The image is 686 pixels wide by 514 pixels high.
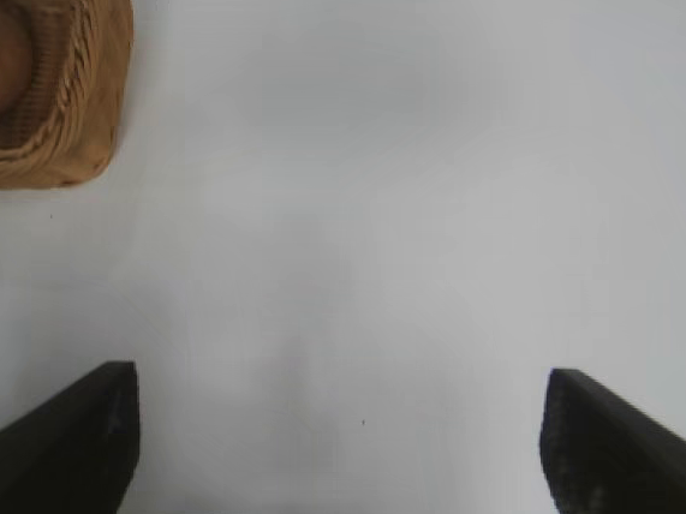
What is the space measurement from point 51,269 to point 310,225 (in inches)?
6.02

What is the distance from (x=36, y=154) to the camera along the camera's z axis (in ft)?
0.974

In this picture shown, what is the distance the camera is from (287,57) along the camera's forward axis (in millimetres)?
408

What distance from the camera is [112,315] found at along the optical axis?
0.351 metres

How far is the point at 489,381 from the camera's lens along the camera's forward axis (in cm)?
33.2

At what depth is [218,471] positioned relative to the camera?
1.049 ft

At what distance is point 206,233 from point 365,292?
0.334 feet

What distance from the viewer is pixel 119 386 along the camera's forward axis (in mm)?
109

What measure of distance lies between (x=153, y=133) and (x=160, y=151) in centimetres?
1.4

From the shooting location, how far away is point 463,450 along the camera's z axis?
1.051ft

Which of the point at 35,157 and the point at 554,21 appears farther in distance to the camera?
the point at 554,21

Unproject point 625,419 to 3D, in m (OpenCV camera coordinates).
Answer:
(0.044, 0.025, 0.098)

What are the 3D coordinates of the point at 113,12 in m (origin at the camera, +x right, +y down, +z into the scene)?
(-0.132, -0.141, 0.356)

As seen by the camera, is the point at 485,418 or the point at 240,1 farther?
the point at 240,1

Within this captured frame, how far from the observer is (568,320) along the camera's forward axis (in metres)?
0.343

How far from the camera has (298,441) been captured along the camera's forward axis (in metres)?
0.324

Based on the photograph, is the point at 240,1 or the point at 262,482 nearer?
the point at 262,482

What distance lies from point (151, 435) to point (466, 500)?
165 mm

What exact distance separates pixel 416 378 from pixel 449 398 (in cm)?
2.0

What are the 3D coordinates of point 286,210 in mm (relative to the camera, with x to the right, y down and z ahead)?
(-34, -28, 371)

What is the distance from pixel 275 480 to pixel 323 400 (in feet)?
0.152
